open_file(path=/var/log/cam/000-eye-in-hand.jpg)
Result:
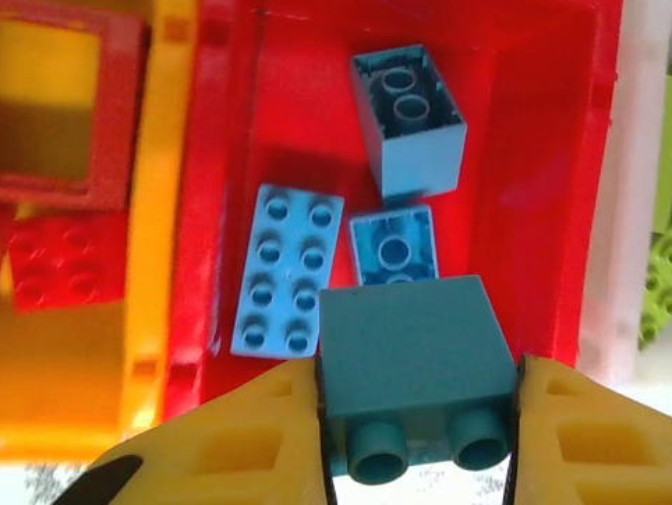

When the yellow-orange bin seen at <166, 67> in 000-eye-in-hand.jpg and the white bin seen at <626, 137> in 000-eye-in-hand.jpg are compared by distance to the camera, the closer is the yellow-orange bin.
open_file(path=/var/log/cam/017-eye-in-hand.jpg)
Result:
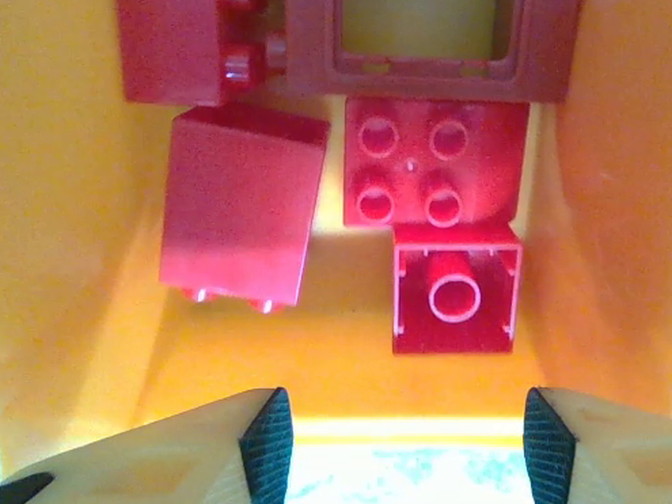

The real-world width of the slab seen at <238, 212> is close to 3.1 cm.
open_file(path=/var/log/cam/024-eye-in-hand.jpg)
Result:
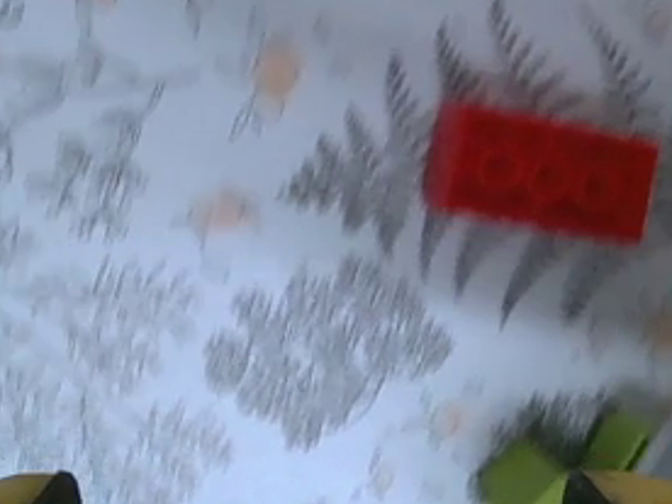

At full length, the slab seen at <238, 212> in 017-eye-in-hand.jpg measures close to 4.3 cm.
